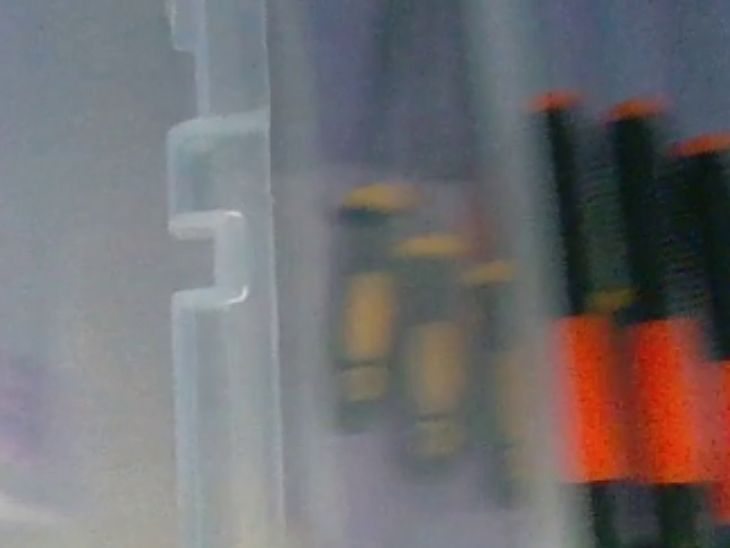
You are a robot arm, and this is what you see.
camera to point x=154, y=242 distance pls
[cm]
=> 30.6 cm.
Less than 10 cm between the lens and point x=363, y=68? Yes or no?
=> No
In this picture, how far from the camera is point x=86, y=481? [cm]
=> 28.9 cm, roughly.
